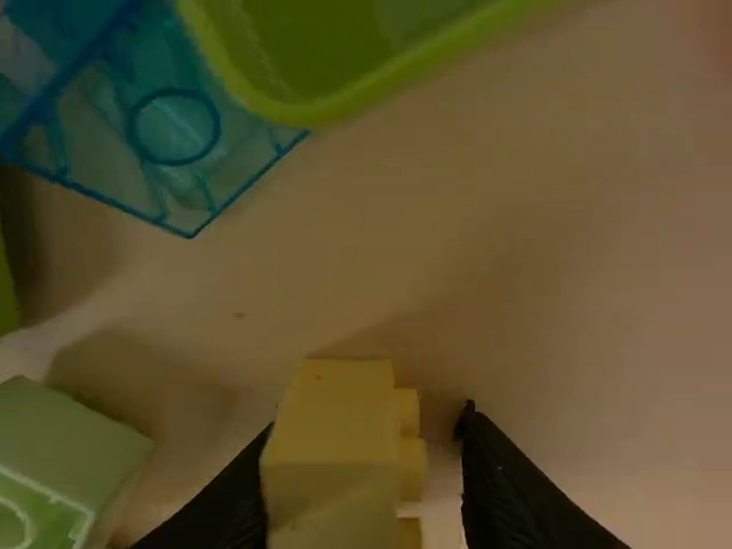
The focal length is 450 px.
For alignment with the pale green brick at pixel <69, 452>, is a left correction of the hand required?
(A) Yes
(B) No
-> A
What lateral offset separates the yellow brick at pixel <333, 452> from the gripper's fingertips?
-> 0.007 metres left
